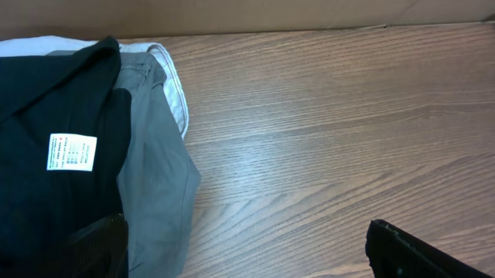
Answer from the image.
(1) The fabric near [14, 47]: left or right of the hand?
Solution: left
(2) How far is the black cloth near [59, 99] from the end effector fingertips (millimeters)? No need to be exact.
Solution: 194
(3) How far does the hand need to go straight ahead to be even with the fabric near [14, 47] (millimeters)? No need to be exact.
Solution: 216
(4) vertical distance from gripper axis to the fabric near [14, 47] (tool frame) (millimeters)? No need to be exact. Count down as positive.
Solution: -43
